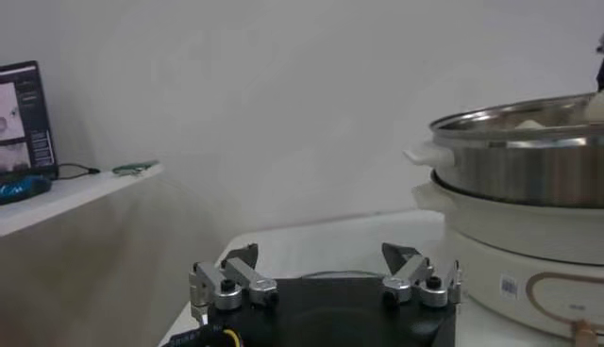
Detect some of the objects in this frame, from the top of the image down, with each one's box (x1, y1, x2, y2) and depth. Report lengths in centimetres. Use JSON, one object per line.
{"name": "laptop", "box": [0, 61, 58, 183], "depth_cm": 65.5}
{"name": "stainless steel steamer pot", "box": [406, 93, 604, 208], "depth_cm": 27.2}
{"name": "white electric cooker", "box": [406, 94, 604, 343], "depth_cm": 29.7}
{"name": "blue plastic object", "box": [0, 175, 52, 205], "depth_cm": 45.2}

